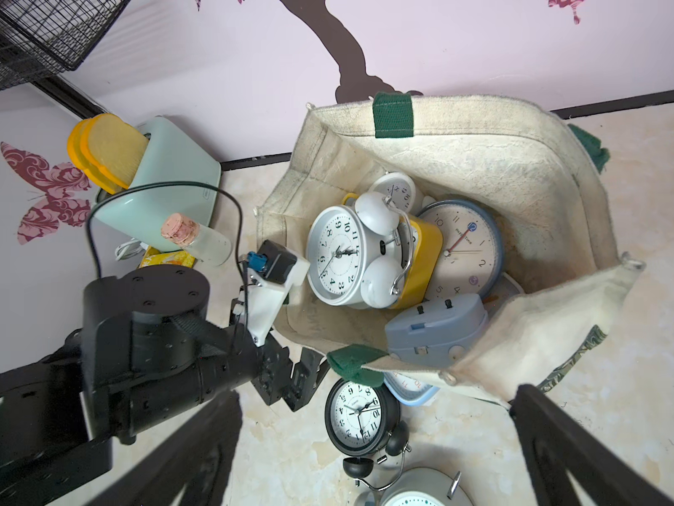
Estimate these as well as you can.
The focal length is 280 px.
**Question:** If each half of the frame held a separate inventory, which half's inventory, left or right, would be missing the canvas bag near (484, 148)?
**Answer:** Left.

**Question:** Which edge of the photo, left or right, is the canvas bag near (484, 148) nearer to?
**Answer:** Right.

